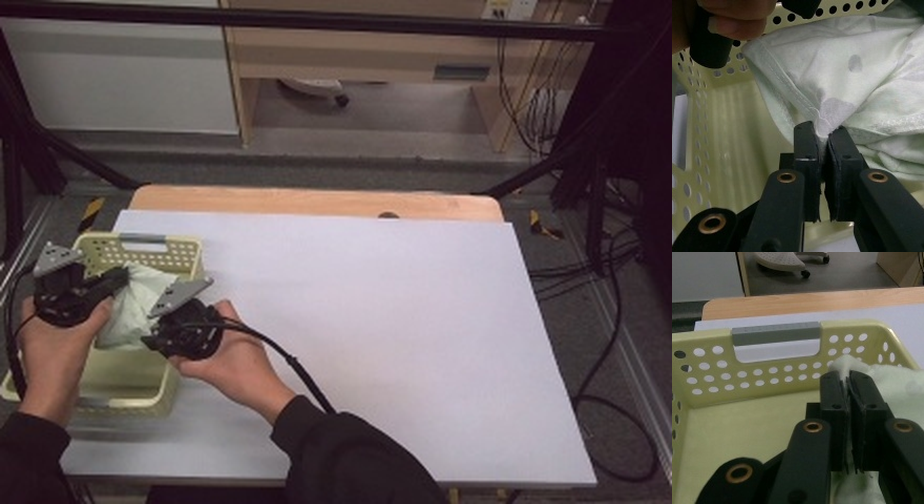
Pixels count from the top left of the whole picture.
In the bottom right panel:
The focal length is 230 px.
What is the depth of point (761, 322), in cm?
33.9
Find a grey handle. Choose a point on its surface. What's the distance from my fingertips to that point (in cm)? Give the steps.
Where the fingertips would meet: at (840, 392), depth: about 11.4 cm
Grey handle: at (777, 333), depth: about 20.2 cm
Ahead = object depth - fingertip depth = 20.2 - 11.4 = 8.8 cm
Right of the fingertips: about -4.8 cm
Down from the fingertips: about -4.6 cm
Straight-line distance = sqrt(ahead^2 + right^2 + down^2) = sqrt(8.8^2 + (-4.8)^2 + (-4.6)^2) = 11.0 cm
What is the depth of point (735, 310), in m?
0.389
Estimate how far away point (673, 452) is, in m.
0.186
